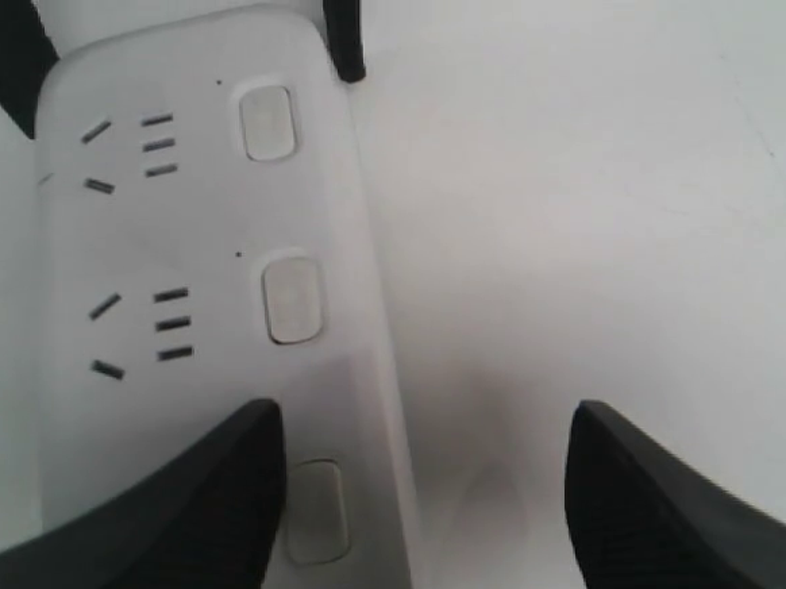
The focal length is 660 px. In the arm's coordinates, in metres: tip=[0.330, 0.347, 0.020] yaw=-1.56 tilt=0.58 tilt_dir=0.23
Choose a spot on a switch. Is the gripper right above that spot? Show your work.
Switch: at (313, 511)
Where the gripper would land: (439, 473)
Gap right in the image: about -0.021 m
Gap up in the image: about -0.006 m
Image right, in the arm's axes = (cos(yaw), sin(yaw)) = (cos(-1.56), sin(-1.56)) = (0.011, -1.000)
Image up, in the arm's axes = (-sin(yaw), cos(yaw)) = (1.000, 0.011)
Move = gap right * image right + gap up * image up = -0.021 * (0.011, -1.000) + (-0.006) * (1.000, 0.011) = (-0.006, 0.021) m
Goal = tip + move = (0.330, 0.347) + (-0.006, 0.021) = (0.324, 0.368) m
Length of the move = sqrt((-0.006)^2 + 0.021^2) = 0.022 m
Lined up (within 0.02 m)? 0.022 >= 0.02, so no
